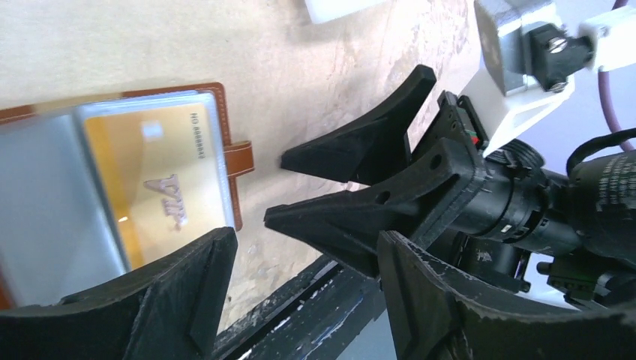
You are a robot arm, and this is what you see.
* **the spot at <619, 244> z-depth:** 15.6 cm
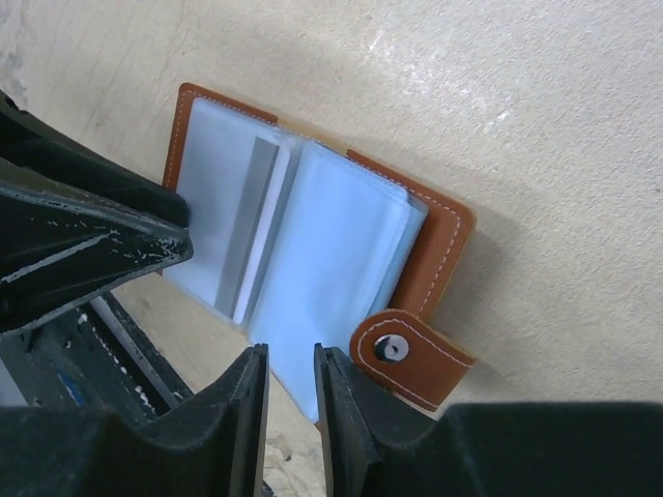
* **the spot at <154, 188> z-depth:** 19.7 cm
